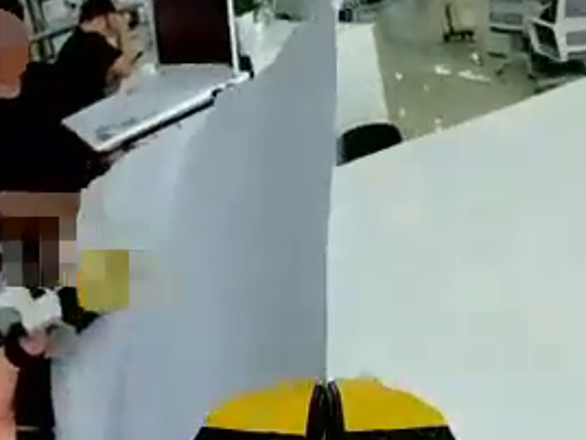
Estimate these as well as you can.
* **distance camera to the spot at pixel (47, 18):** 3.98 meters
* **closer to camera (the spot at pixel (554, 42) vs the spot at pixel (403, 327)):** the spot at pixel (403, 327)
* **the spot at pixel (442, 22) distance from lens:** 4.76 meters
